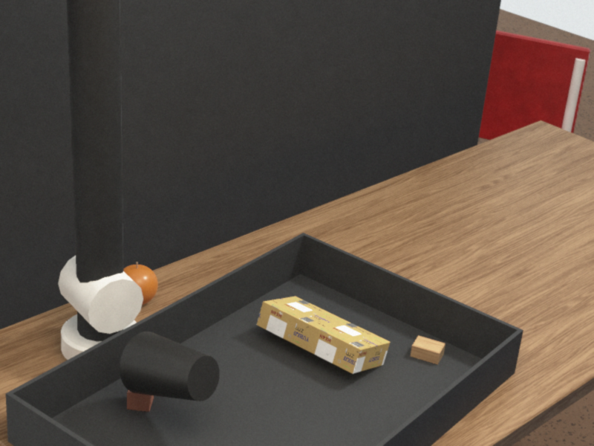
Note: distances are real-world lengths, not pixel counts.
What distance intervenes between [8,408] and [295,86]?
3.159ft

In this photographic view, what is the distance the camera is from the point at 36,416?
1.405 meters

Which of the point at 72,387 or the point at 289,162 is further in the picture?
the point at 289,162

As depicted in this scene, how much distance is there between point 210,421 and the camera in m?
1.532

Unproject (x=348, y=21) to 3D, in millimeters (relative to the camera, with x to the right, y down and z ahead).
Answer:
(99, -387, 2228)

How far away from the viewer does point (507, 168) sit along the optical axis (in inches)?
91.66

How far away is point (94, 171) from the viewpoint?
149.2 centimetres

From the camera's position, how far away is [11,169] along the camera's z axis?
1794mm

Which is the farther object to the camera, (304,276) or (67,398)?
(304,276)

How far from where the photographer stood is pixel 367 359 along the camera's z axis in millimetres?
1629

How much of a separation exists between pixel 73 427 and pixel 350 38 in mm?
1051

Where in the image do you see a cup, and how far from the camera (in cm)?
(167, 369), 144.4 cm

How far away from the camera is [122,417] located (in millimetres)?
1524

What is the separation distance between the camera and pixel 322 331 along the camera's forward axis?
1.634m

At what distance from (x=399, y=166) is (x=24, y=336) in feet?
3.603

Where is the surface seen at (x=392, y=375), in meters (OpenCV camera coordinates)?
(0.136, 0.218, 1.656)

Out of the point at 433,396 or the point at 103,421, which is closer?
the point at 103,421

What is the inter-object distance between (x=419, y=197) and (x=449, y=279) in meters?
0.301
